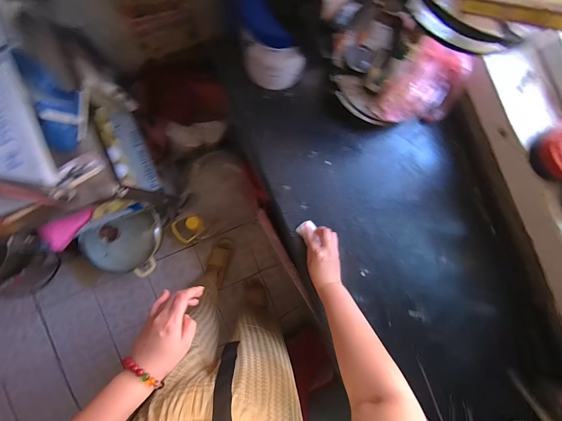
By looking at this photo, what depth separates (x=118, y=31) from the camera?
0.801 meters

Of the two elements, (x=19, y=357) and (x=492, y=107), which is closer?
(x=492, y=107)

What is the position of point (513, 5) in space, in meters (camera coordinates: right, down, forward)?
(0.283, -0.250, 0.334)

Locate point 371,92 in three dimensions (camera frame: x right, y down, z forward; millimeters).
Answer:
(202, -264, 612)

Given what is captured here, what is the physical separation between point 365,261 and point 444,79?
1.413 ft

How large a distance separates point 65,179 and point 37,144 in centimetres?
7.6

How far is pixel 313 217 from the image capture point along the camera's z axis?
627 millimetres

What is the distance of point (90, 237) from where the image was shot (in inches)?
35.06

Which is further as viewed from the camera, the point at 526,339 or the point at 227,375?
the point at 526,339

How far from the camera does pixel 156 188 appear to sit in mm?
830

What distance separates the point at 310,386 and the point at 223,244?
26.65 inches

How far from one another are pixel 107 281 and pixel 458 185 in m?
1.424

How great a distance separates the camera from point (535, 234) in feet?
1.934

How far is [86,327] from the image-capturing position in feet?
4.179

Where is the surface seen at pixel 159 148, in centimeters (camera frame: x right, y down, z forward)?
(-46.9, -24.0, 105.5)

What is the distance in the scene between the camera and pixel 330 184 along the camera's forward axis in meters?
0.636

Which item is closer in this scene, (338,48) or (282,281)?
(338,48)

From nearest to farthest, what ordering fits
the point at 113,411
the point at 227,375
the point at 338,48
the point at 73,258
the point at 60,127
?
the point at 113,411 → the point at 227,375 → the point at 60,127 → the point at 338,48 → the point at 73,258

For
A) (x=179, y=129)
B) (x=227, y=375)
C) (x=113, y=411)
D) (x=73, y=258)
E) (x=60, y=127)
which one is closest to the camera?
(x=113, y=411)

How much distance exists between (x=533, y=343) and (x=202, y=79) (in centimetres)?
123.2

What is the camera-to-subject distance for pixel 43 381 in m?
1.245

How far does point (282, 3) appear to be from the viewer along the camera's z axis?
0.451 m

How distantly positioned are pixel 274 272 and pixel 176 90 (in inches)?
35.04
